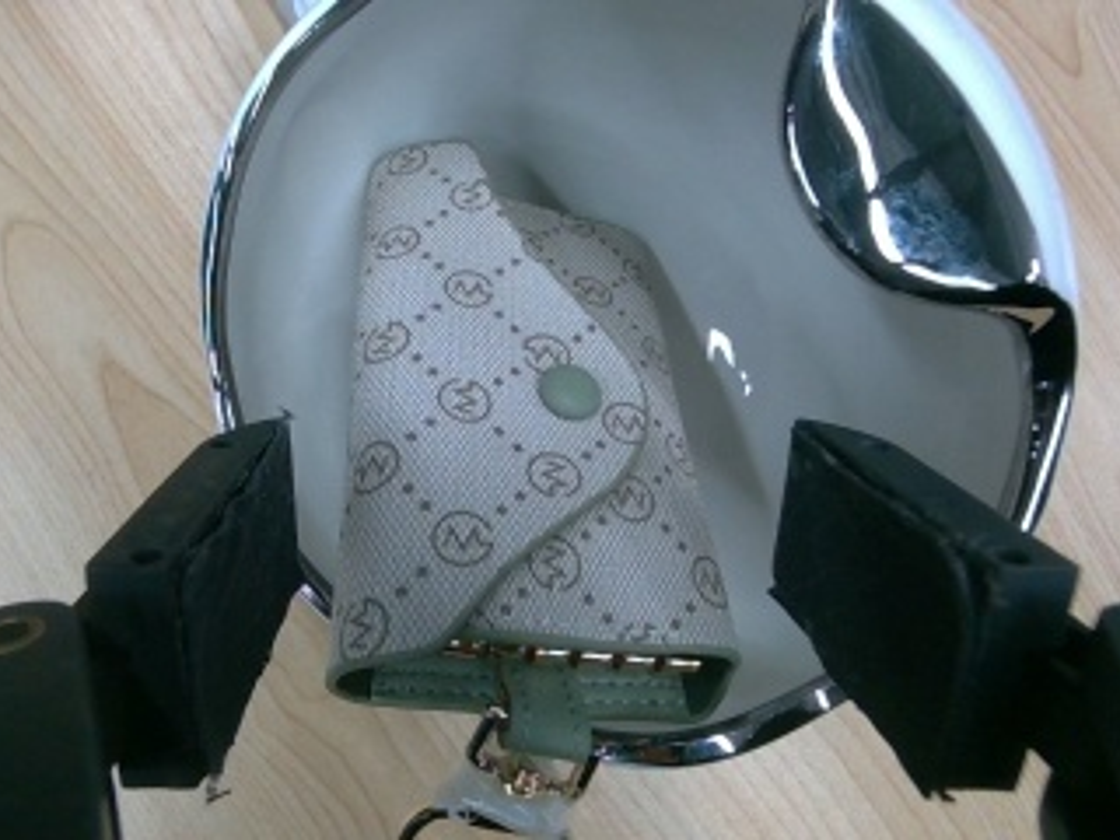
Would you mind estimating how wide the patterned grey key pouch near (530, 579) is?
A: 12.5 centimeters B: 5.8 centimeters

B

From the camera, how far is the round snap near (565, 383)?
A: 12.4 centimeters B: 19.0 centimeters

A

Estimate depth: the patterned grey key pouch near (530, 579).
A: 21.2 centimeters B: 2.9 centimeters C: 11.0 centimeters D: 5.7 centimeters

C

